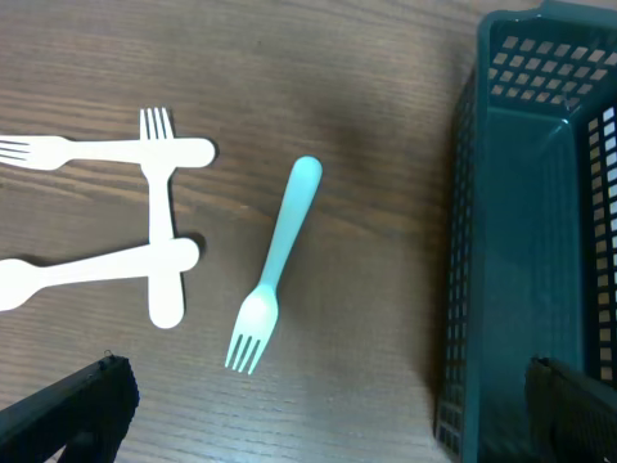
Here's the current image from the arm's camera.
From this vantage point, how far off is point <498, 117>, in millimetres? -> Roughly 334 mm from the viewpoint.
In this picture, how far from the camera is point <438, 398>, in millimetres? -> Close to 272 mm.
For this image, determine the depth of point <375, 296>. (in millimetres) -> About 295 mm.
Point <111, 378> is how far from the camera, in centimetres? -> Point <111, 378> sits about 8.8 cm away.
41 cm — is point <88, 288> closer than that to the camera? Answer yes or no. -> yes
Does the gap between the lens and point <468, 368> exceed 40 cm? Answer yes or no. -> no
